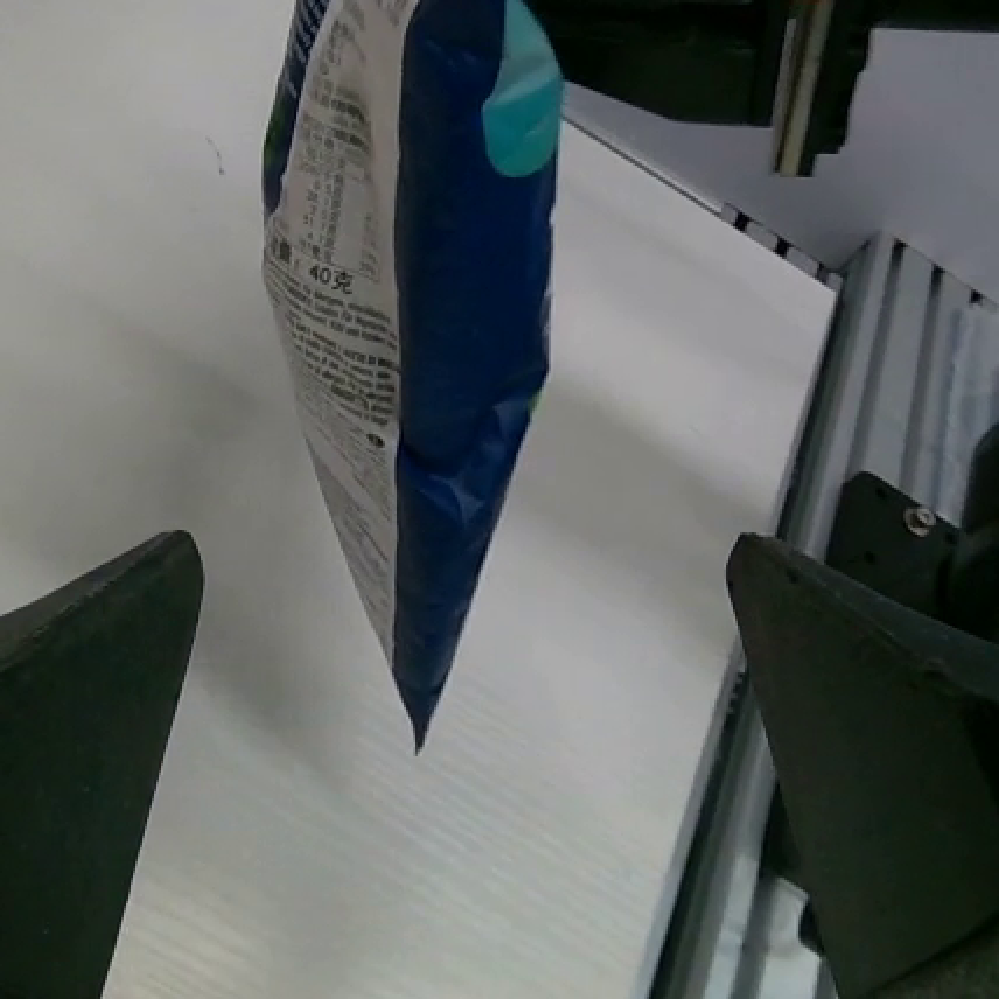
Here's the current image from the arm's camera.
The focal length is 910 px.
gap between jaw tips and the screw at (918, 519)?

35.1 cm

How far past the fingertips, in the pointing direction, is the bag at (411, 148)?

4.1 cm

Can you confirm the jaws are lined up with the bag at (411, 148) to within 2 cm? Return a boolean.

false

